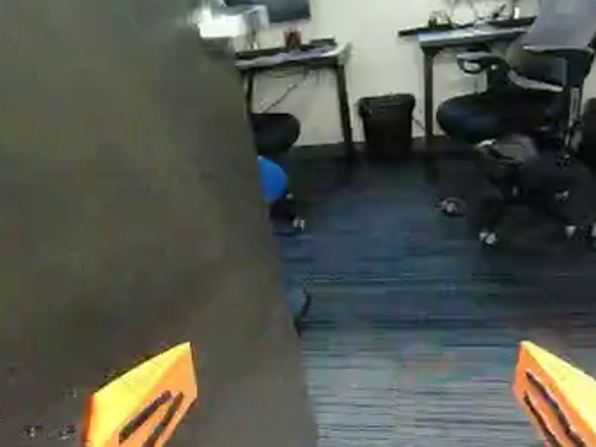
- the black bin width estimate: 1 ft
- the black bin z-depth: 9 ft
